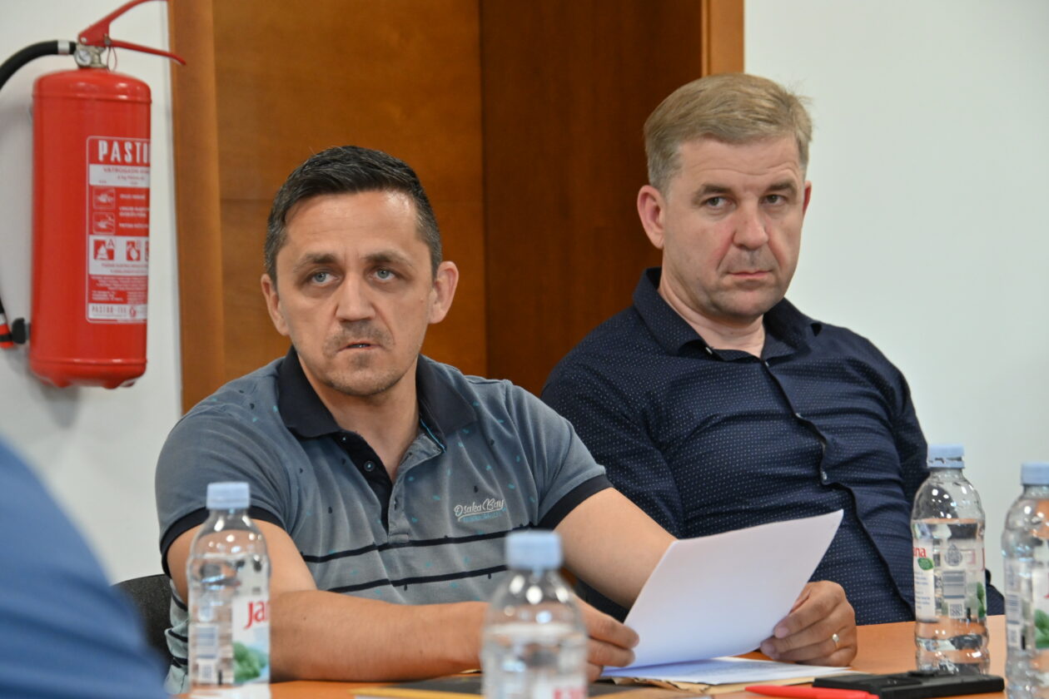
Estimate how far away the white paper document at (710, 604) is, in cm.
332.0
